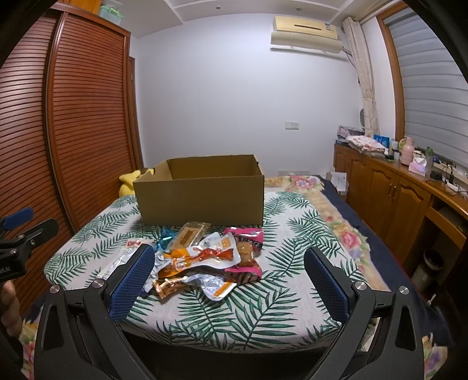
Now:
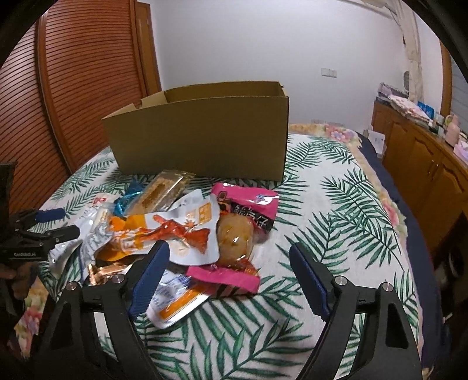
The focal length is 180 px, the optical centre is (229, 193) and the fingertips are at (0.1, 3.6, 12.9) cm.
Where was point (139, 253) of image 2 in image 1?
[189, 268]
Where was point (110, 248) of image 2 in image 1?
[163, 271]
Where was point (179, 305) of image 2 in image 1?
[222, 290]
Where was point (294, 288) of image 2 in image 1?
[280, 274]
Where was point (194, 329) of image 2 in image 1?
[233, 301]
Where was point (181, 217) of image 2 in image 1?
[212, 246]
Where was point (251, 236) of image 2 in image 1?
[252, 251]
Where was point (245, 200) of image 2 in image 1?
[245, 234]
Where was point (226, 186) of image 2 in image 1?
[232, 229]
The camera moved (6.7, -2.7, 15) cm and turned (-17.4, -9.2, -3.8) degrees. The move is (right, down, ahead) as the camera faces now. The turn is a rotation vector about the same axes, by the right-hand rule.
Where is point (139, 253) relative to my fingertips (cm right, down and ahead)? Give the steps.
In image 1: (189, 268)
Lens distortion: too large to triangulate
Estimated depth ≈ 15.7 cm
Right of the camera ≈ -9.0 cm
Down from the camera ≈ 6.0 cm
Offset = (right, down, depth) - fingertips = (-9.0, 6.0, 15.7) - (0.1, 3.6, 12.9) = (-9.1, 2.4, 2.8) cm
Would closing now pinch that exact spot? no
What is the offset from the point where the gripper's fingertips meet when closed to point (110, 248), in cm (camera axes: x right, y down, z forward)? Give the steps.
In image 1: (163, 271)
Lens distortion: too large to triangulate
Estimated depth ≈ 15.8 cm
Right of the camera ≈ -12.9 cm
Down from the camera ≈ 6.0 cm
Offset = (right, down, depth) - fingertips = (-12.9, 6.0, 15.8) - (0.1, 3.6, 12.9) = (-13.0, 2.4, 2.9) cm
Would closing now pinch that exact spot? no
